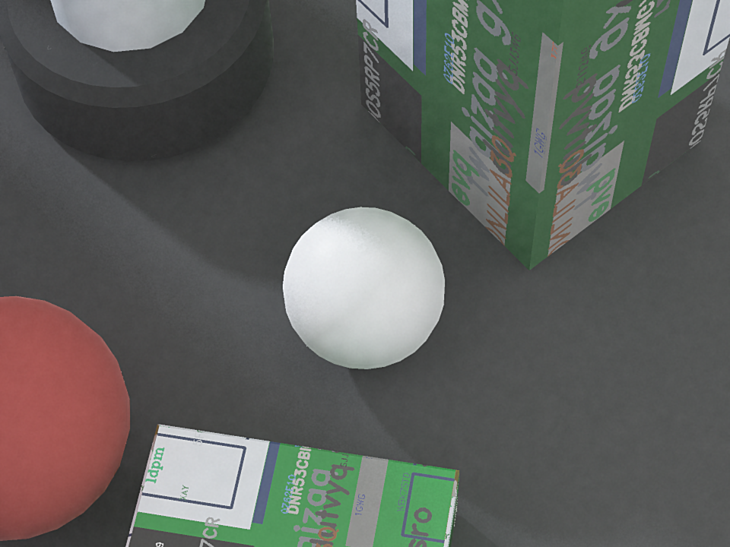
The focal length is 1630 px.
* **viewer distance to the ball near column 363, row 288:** 41 cm
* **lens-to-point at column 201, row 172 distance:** 48 cm
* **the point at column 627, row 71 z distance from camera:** 40 cm
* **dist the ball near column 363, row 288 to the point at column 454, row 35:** 7 cm
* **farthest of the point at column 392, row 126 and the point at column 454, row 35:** the point at column 392, row 126
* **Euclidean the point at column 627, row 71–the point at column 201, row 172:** 14 cm
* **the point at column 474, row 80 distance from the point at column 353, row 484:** 11 cm
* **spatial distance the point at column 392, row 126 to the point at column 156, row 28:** 7 cm
